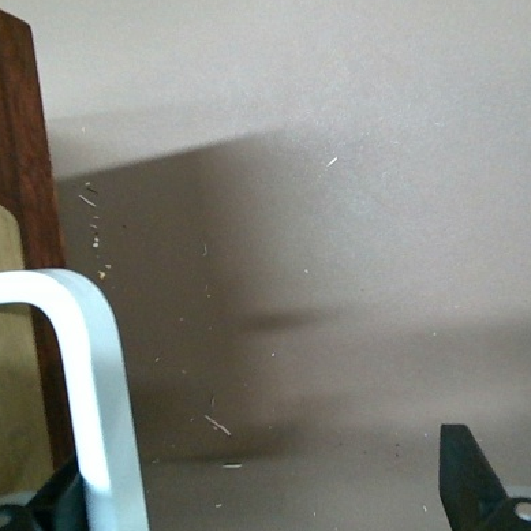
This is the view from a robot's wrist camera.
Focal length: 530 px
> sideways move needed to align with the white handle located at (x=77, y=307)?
Left 0.045m
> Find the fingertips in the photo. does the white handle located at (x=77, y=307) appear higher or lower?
Higher
